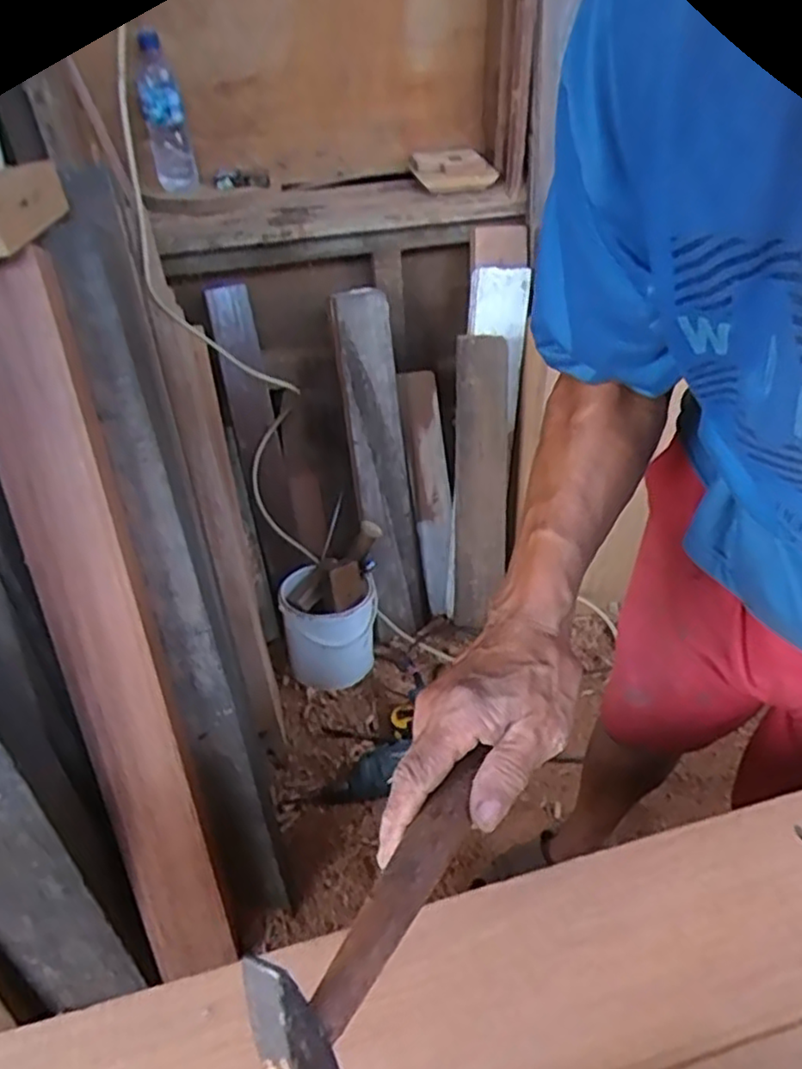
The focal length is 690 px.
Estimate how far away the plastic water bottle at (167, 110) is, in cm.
134.6
